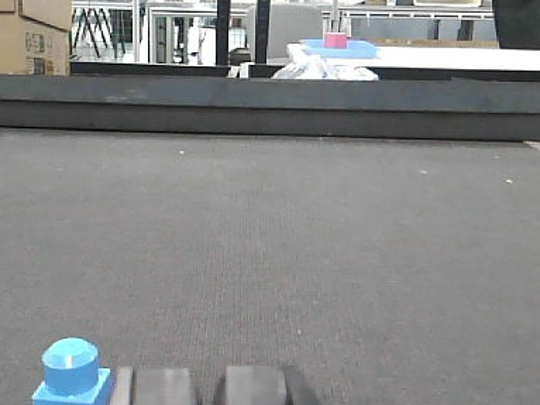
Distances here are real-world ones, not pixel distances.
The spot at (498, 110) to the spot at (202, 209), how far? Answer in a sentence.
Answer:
It comes to 0.513 m.
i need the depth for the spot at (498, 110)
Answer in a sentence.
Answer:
Its depth is about 1.017 m.
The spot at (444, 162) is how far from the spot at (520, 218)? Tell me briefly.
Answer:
approx 0.201 m
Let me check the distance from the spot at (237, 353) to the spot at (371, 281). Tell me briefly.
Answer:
About 0.154 m.
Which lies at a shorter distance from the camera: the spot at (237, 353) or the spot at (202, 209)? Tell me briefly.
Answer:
The spot at (237, 353).
